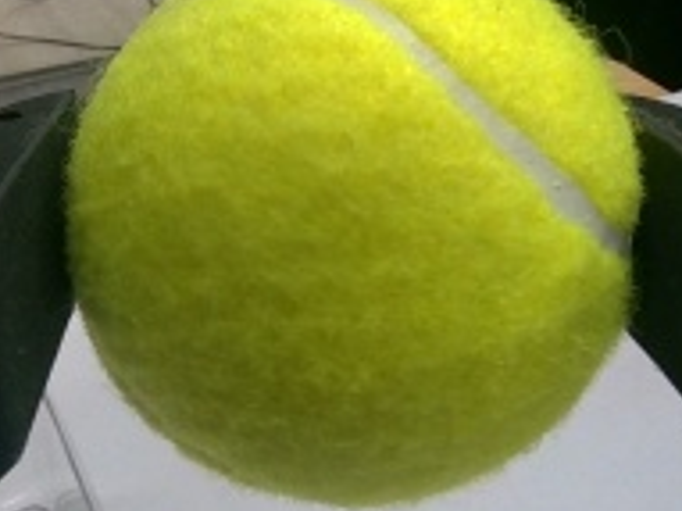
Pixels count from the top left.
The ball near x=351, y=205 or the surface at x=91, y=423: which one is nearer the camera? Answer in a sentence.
Looking at the ball near x=351, y=205 and the surface at x=91, y=423, the camera sits closer to the ball near x=351, y=205.
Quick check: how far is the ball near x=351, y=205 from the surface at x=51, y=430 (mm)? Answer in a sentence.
The straight-line distance between the ball near x=351, y=205 and the surface at x=51, y=430 is 273 mm.
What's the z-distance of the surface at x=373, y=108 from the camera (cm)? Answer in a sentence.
The camera is separated from the surface at x=373, y=108 by 7.8 cm.
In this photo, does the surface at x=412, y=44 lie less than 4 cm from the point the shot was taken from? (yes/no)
No
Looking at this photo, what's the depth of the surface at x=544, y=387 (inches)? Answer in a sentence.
Measured from the camera, the surface at x=544, y=387 is 3.6 in away.
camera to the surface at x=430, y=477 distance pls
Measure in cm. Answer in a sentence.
From the viewpoint of this photo, the surface at x=430, y=477 is 9.2 cm away.
